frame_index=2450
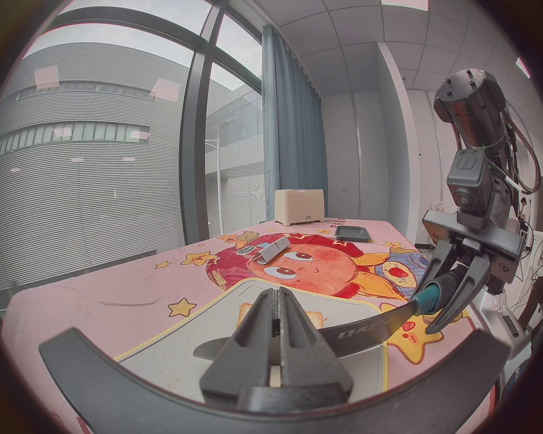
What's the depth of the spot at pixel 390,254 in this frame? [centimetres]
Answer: 27.7
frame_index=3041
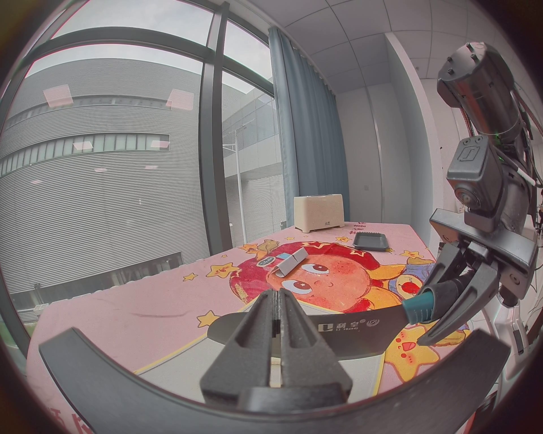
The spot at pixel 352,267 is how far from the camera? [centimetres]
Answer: 30.1
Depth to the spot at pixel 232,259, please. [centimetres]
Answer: 41.5
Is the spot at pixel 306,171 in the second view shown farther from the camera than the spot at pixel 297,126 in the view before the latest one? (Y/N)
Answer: N
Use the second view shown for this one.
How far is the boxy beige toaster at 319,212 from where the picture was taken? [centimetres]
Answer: 64.6
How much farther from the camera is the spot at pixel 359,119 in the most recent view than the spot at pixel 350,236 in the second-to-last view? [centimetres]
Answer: 167.1
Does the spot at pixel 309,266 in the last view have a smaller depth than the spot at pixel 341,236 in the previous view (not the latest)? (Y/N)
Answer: Y
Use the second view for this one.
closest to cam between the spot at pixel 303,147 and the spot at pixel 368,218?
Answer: spot at pixel 303,147
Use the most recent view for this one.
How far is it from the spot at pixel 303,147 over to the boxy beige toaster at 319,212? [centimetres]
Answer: 70.3
